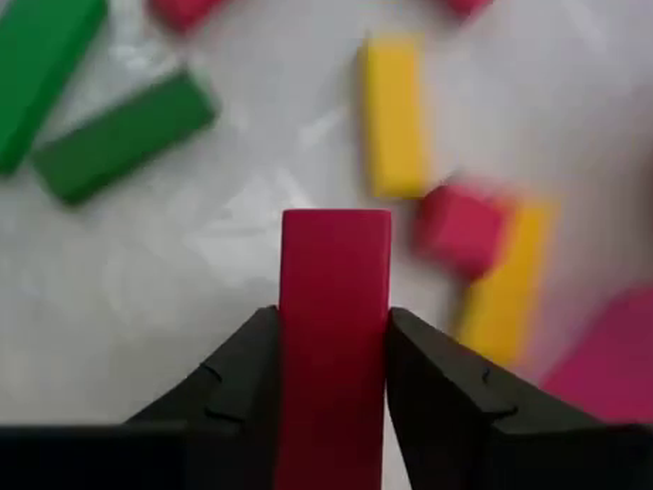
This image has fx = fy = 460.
what is distance of the red bar at x=334, y=319 to the camera
99 millimetres
what is distance of the point at x=554, y=329 to the camera
223 millimetres
what is distance of the point at x=60, y=183 to the camera
171 millimetres
what is distance of the point at x=166, y=126 to the camera
185 millimetres
what is distance of the point at x=591, y=361 to the camera
201 millimetres
